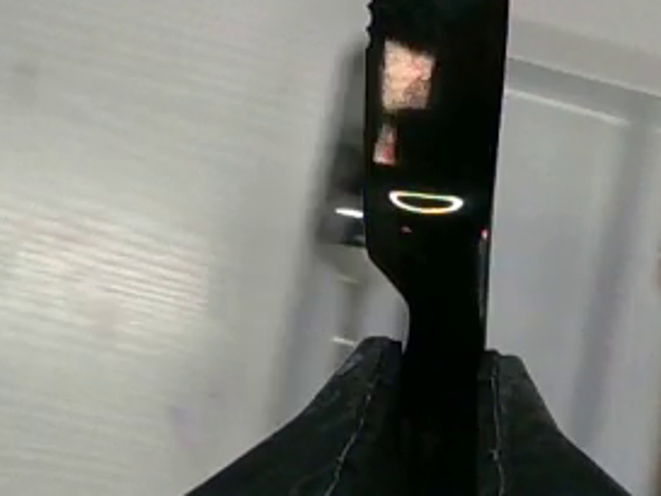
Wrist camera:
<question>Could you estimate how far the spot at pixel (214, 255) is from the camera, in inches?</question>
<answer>12.3 inches</answer>
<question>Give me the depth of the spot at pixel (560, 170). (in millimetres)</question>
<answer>320 millimetres</answer>
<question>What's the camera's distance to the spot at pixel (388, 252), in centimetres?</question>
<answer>14.1 centimetres</answer>
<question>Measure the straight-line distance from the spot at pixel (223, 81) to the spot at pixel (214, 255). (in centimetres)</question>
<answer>5.6 centimetres</answer>
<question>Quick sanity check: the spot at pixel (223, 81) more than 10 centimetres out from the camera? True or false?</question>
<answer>true</answer>
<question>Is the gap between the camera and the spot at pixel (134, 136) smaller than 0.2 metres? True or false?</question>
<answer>false</answer>
